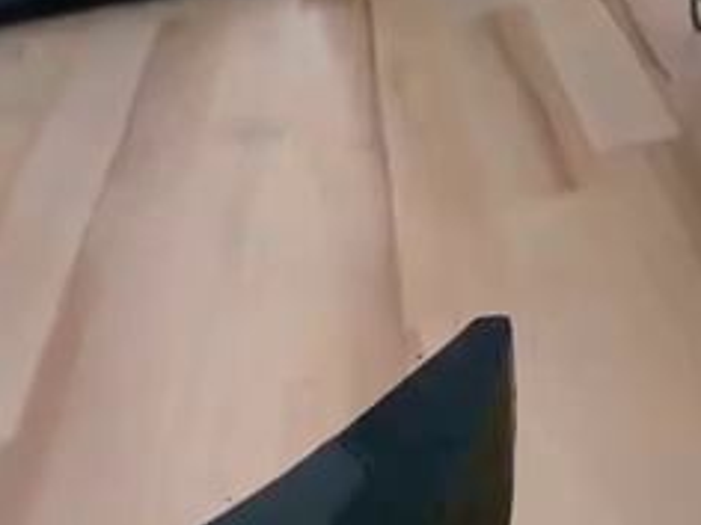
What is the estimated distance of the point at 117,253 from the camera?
1.452 feet

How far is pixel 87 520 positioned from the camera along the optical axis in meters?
0.325

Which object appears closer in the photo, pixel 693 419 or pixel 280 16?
pixel 693 419

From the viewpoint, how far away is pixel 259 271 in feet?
1.344

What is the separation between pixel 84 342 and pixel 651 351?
0.215m

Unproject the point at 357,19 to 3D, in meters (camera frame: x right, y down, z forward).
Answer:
(0.007, -0.148, 0.588)

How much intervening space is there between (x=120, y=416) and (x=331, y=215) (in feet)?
0.402

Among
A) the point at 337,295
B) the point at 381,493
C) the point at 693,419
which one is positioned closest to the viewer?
the point at 381,493

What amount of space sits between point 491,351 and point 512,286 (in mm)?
275

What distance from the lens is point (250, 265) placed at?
0.413m

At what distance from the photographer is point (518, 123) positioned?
0.456 meters

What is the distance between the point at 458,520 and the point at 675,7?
50.6 cm

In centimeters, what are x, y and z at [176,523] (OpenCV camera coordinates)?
(-4.9, 7.8, 31.6)

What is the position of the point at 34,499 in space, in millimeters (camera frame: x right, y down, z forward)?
(-96, 74, 338)

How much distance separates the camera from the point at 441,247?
0.394 m

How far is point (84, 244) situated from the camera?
0.453 meters

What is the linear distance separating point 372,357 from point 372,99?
0.193 metres

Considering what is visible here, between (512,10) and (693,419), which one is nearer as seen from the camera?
(693,419)

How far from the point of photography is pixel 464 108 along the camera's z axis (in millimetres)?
478

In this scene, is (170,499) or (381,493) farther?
(170,499)

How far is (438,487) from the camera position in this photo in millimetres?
68

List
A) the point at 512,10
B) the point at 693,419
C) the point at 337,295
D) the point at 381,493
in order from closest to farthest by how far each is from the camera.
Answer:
1. the point at 381,493
2. the point at 693,419
3. the point at 337,295
4. the point at 512,10

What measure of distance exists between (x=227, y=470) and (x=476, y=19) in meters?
0.327
